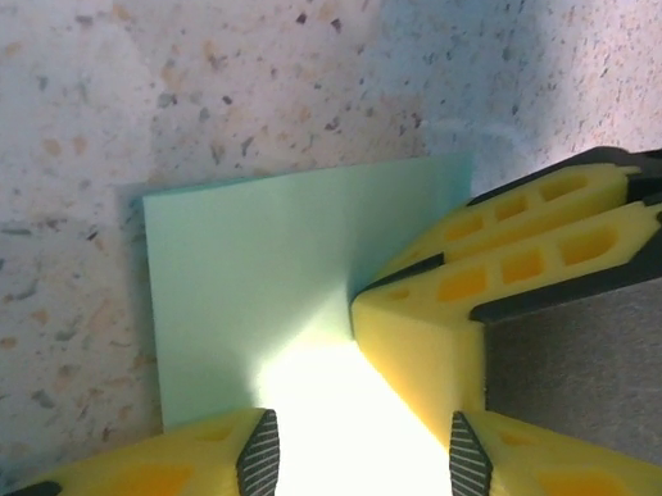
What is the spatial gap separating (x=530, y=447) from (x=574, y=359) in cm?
1.6

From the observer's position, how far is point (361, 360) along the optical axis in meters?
0.122

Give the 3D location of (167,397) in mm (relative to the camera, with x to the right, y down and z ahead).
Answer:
(-28, 26, 86)

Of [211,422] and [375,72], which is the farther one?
[375,72]

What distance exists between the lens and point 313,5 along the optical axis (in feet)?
0.290

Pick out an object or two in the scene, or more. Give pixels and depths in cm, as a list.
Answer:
- sheet [266, 276]: 9.5 cm

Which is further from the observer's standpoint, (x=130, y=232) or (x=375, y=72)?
(x=375, y=72)

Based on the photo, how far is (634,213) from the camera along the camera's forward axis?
0.085m

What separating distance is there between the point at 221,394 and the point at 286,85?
58mm

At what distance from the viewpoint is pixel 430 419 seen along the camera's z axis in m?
0.099

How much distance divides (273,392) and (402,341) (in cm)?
2.9

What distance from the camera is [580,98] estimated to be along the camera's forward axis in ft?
0.591

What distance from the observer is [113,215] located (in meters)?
0.073

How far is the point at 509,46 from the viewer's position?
0.138m

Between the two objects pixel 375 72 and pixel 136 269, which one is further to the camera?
pixel 375 72

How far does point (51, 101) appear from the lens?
6.4 cm

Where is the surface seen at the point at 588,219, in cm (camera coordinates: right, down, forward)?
(4.8, -0.5, 9.0)

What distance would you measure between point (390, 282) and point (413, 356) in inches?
0.86
